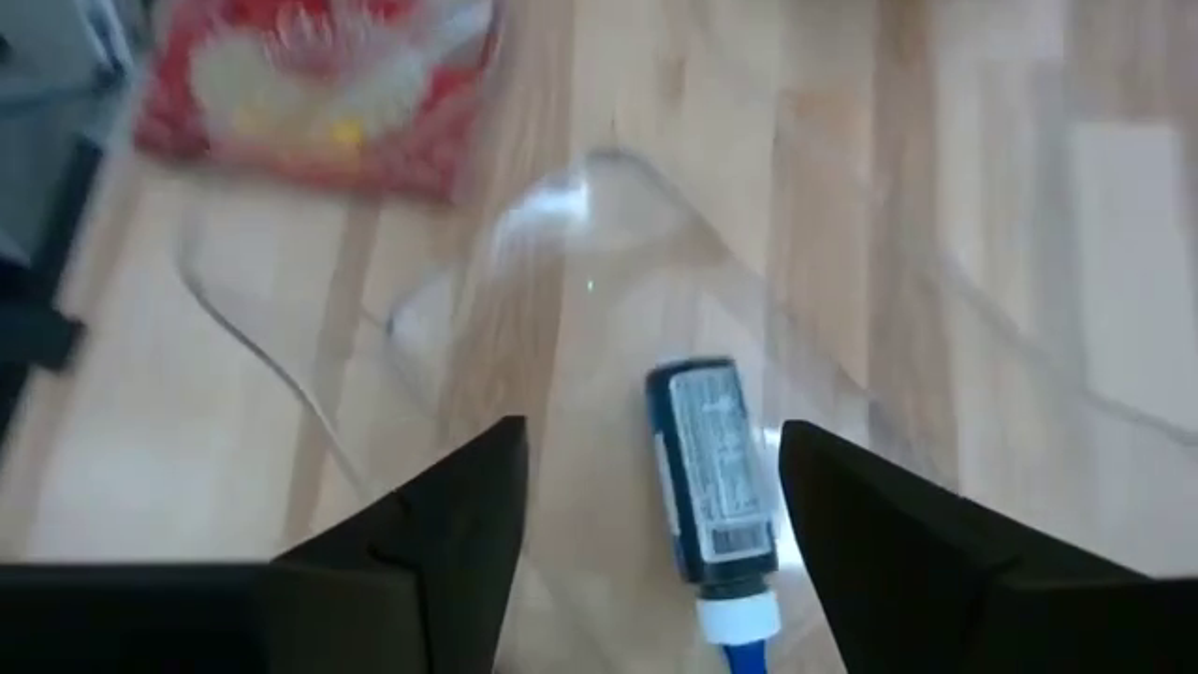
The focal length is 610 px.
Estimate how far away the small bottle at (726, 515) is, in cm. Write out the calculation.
Actual size ≈ 3.6 cm
Opposite edges: (668, 526), (772, 507)
Size in pixels = √((772 − 668)² + (526 − 507)²) = 106 px
Distance from the camera = focal length × actual size / size in pixels = 610 × 3.6 / 106 = 20.7 cm
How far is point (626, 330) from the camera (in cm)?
26.1
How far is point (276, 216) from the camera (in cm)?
28.4
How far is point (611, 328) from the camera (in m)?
0.261
